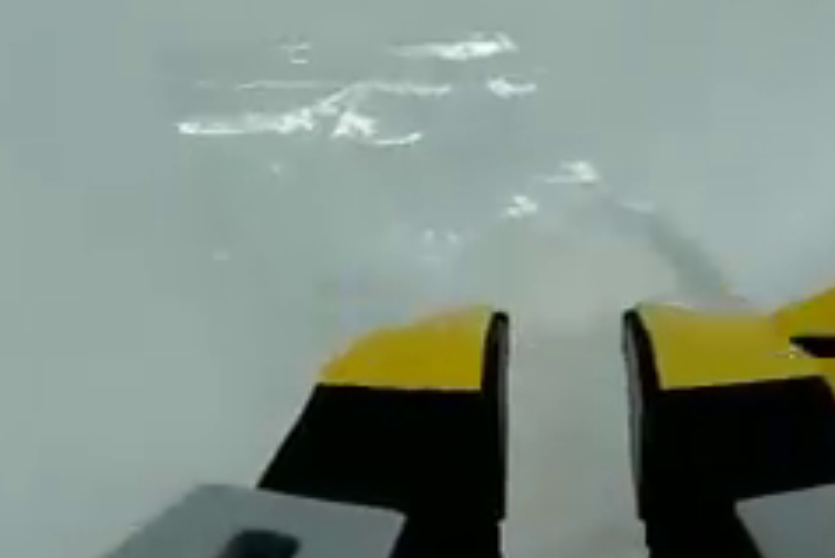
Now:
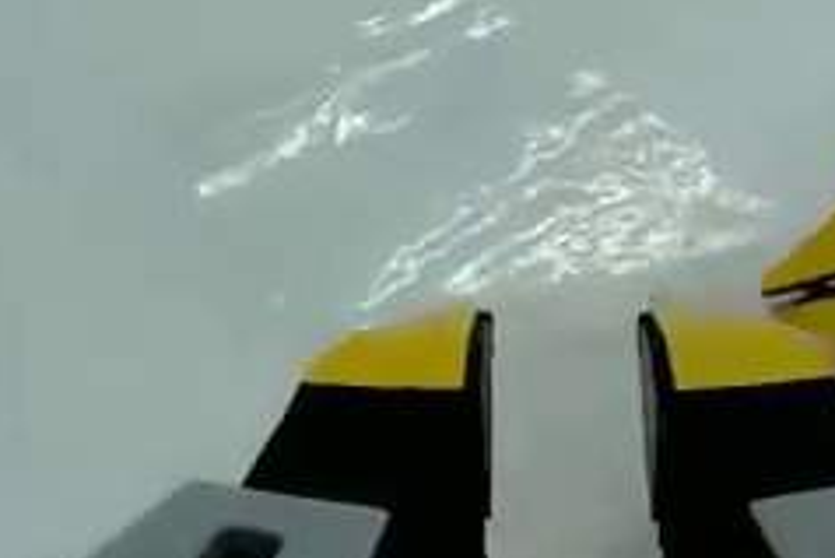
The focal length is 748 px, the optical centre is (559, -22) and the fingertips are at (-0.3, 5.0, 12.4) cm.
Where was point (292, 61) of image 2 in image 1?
[313, 45]
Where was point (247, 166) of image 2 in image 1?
[238, 124]
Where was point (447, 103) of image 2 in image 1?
[457, 139]
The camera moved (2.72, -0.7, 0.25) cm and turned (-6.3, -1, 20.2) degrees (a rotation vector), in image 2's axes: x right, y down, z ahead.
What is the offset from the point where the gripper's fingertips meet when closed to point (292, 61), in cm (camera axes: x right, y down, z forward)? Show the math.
Same point in image 1: (313, 45)
Lens distortion: too large to triangulate
Depth ≈ 31.7 cm
Right of the camera ≈ -11.9 cm
Down from the camera ≈ 3.7 cm
Offset = (right, down, depth) - fingertips = (-11.9, 3.7, 31.7) - (-0.3, 5.0, 12.4) = (-11.6, -1.3, 19.3) cm
Between the fingers? no
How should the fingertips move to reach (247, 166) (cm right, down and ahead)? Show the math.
Same point in image 1: (238, 124)
Lens distortion: too large to triangulate
Depth ≈ 26.4 cm
Right of the camera ≈ -12.0 cm
Down from the camera ≈ 7.3 cm
Offset = (right, down, depth) - fingertips = (-12.0, 7.3, 26.4) - (-0.3, 5.0, 12.4) = (-11.7, 2.3, 14.0) cm
Between the fingers? no
